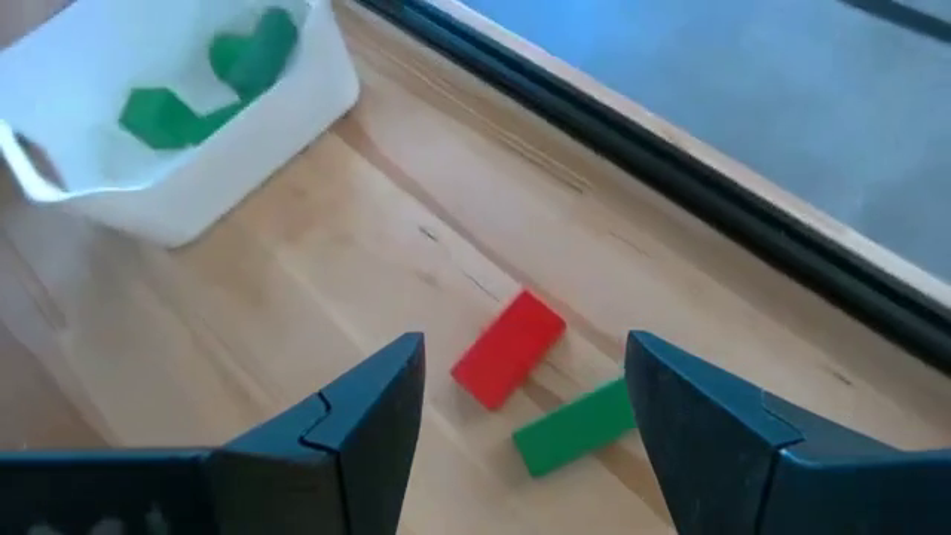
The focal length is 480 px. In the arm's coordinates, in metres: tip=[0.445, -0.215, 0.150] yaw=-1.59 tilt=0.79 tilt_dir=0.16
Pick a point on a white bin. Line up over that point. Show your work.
White bin: at (116, 45)
Where the gripper would land: (558, 421)
Error right in the image ≈ -0.290 m
Error up in the image ≈ 0.247 m
Image right, in the arm's axes = (cos(yaw), sin(yaw)) = (cos(-1.59), sin(-1.59)) = (-0.019, -1.000)
Image up, in the arm's axes = (-sin(yaw), cos(yaw)) = (1.000, -0.019)
Move = error right × image right + error up × image up = -0.290 × (-0.019, -1.000) + 0.247 × (1.000, -0.019) = (0.253, 0.285) m
Goal = tip + move = (0.445, -0.215) + (0.253, 0.285) = (0.698, 0.070) m
Length of the move = √(0.253² + 0.285²) = 0.381 m
Already lined up (within 0.02 m)? 0.381 ≥ 0.02, so no
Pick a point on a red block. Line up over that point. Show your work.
Red block: at (502, 355)
Where the gripper would land: (558, 421)
Error right in the image ≈ -0.027 m
Error up in the image ≈ 0.032 m
Image right, in the arm's axes = (cos(yaw), sin(yaw)) = (cos(-1.59), sin(-1.59)) = (-0.019, -1.000)
Image up, in the arm's axes = (-sin(yaw), cos(yaw)) = (1.000, -0.019)
Move = error right × image right + error up × image up = -0.027 × (-0.019, -1.000) + 0.032 × (1.000, -0.019) = (0.033, 0.026) m
Goal = tip + move = (0.445, -0.215) + (0.033, 0.026) = (0.478, -0.189) m
Length of the move = √(0.033² + 0.026²) = 0.042 m
Already lined up (within 0.02 m)? 0.042 ≥ 0.02, so no
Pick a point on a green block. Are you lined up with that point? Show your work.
Green block: at (589, 422)
Where the gripper would land: (558, 421)
Error right in the image ≈ 0.015 m
Error up in the image ≈ -0.001 m
Image right, in the arm's axes = (cos(yaw), sin(yaw)) = (cos(-1.59), sin(-1.59)) = (-0.019, -1.000)
Image up, in the arm's axes = (-sin(yaw), cos(yaw)) = (1.000, -0.019)
Move = error right × image right + error up × image up = 0.015 × (-0.019, -1.000) + (-0.001) × (1.000, -0.019) = (-0.001, -0.015) m
Goal = tip + move = (0.445, -0.215) + (-0.001, -0.015) = (0.444, -0.230) m
Length of the move = √((-0.001)² + (-0.015)²) = 0.015 m
Lined up (within 0.02 m)? 0.015 < 0.02, so yes
